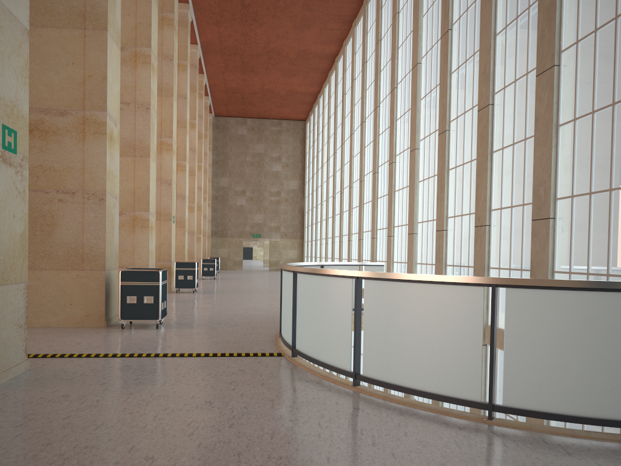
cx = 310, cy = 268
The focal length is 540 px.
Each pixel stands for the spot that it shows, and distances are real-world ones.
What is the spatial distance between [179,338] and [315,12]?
2821 cm

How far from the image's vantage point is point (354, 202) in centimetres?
3490

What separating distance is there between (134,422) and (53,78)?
11.0 meters

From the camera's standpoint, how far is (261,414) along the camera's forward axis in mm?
6681

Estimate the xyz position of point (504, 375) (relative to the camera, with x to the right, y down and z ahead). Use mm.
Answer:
(2353, 1303, 6496)

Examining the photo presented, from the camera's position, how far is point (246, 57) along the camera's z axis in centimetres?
4209

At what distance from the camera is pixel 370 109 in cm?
3093

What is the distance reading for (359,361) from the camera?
26.7 feet

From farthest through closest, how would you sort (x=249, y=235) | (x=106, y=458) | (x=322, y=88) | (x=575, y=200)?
(x=249, y=235) → (x=322, y=88) → (x=575, y=200) → (x=106, y=458)

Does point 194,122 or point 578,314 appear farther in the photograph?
point 194,122

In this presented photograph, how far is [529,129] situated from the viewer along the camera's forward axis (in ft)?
44.8

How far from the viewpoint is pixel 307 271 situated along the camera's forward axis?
941 centimetres

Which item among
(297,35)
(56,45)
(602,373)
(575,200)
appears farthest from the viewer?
(297,35)

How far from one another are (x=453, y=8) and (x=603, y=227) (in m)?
11.4

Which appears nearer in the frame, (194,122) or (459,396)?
(459,396)

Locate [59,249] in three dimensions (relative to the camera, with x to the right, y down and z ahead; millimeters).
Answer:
(-6489, -495, 13887)

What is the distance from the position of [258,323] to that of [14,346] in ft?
24.8

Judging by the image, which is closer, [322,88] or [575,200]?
[575,200]

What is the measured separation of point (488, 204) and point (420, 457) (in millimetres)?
11686

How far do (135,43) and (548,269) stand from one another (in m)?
16.8

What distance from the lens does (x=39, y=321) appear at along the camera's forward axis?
13813mm

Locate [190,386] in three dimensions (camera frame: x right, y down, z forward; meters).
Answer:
(-1.79, 1.77, 8.04)

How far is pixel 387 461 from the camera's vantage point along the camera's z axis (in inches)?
206
